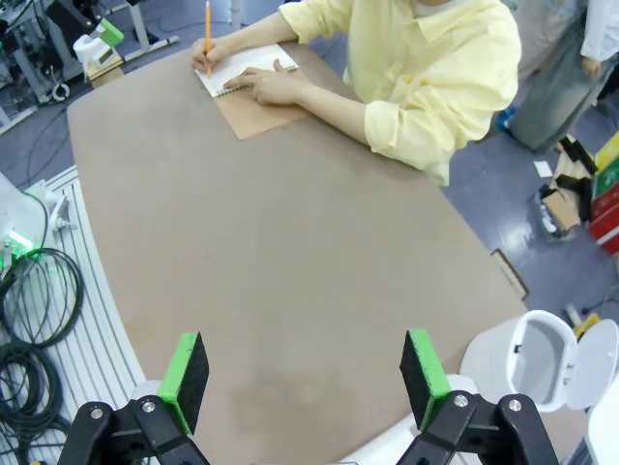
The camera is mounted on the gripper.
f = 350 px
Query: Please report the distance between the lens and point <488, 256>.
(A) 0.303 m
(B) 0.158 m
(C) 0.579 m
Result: (C)
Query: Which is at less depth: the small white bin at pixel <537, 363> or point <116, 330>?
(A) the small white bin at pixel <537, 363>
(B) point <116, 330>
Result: (A)
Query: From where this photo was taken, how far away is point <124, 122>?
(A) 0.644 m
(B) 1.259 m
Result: (A)
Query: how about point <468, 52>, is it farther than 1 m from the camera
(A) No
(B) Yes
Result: (A)
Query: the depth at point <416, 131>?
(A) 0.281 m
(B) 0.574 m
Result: (B)
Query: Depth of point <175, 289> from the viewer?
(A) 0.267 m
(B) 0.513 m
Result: (B)
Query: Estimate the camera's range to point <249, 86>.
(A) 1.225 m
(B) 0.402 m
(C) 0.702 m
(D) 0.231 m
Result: (C)
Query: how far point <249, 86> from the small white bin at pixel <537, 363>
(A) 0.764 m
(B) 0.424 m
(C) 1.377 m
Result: (A)
